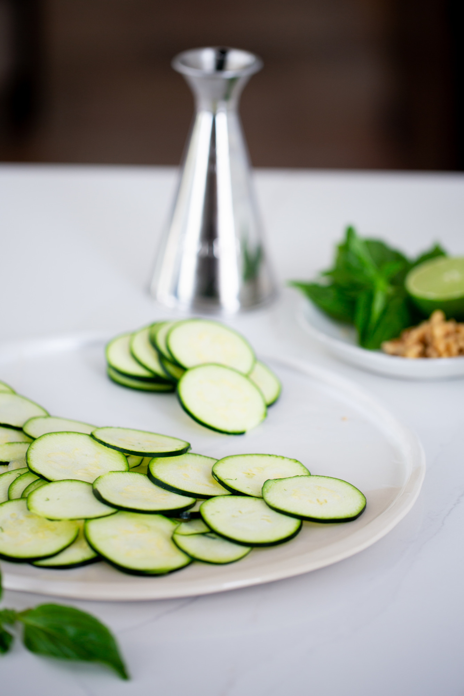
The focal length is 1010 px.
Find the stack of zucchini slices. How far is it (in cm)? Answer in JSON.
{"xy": [198, 371], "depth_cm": 52.5}
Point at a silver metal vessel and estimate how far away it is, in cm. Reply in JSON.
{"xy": [215, 198], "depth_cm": 61.4}
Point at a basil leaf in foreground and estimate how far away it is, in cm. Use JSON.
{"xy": [70, 636], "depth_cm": 39.4}
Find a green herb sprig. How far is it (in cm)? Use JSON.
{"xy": [367, 288], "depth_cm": 60.6}
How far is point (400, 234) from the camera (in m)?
0.779
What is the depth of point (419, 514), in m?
0.472
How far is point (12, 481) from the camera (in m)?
0.455
